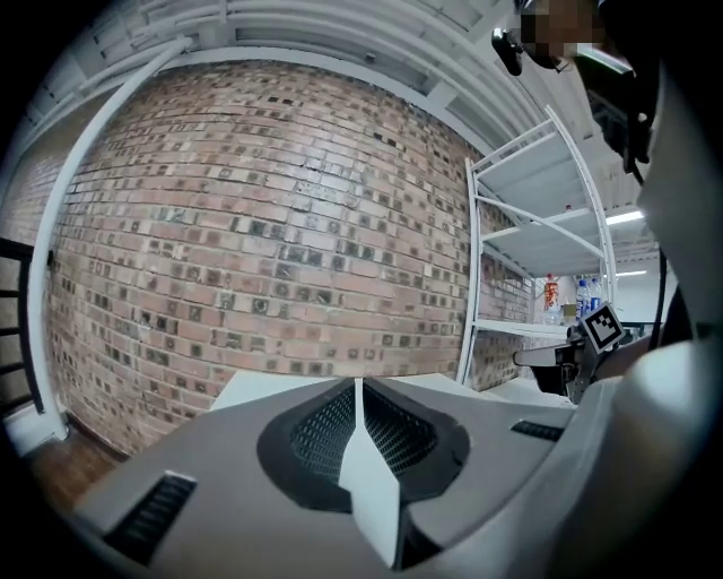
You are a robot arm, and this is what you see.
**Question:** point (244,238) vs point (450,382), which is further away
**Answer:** point (450,382)

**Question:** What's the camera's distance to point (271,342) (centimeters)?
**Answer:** 48.7

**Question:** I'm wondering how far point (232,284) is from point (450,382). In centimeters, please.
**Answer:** 87.1

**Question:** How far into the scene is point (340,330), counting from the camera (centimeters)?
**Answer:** 56.6

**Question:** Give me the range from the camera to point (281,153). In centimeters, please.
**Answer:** 51.3

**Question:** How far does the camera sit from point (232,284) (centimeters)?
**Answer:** 45.4

